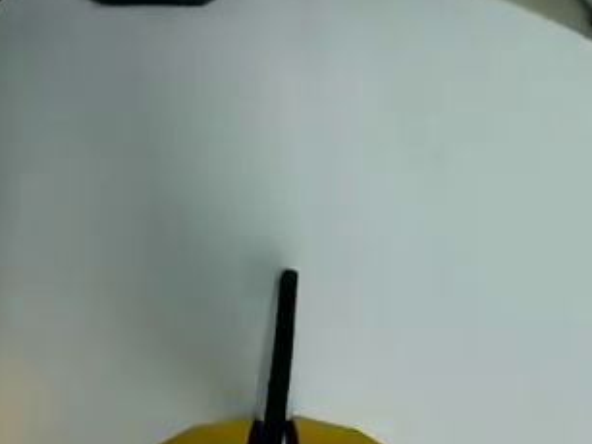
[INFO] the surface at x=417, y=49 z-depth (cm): 24
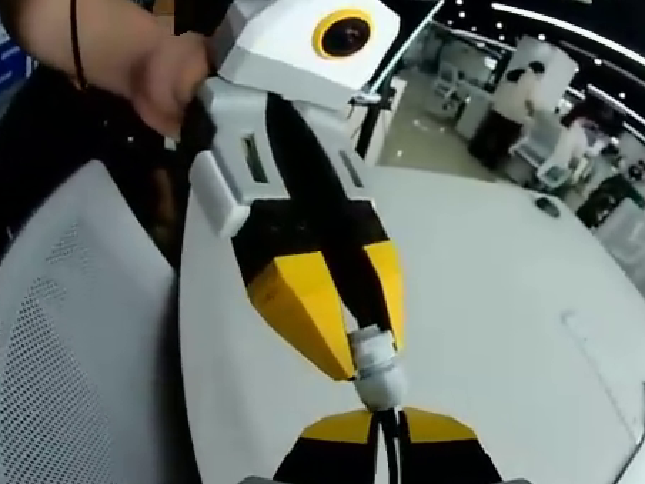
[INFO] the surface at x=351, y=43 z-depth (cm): 11
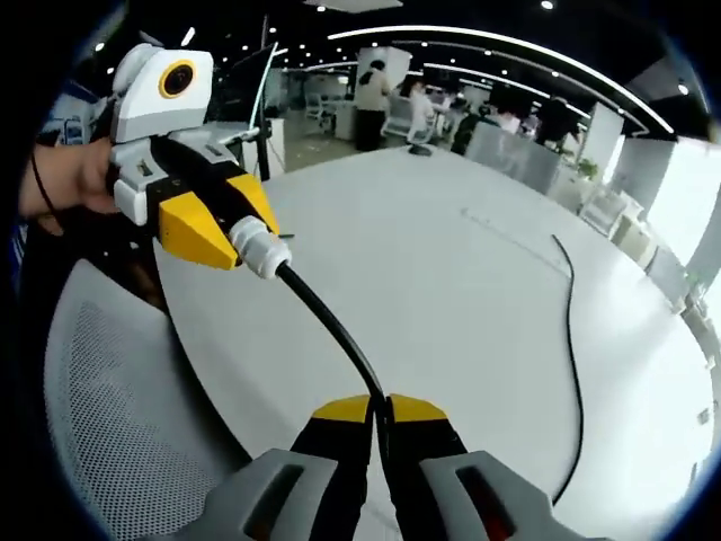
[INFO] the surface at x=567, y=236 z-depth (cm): 54
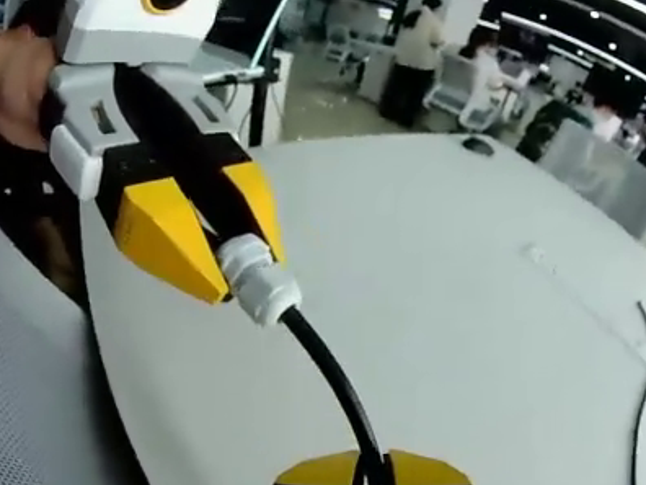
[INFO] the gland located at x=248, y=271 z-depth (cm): 11
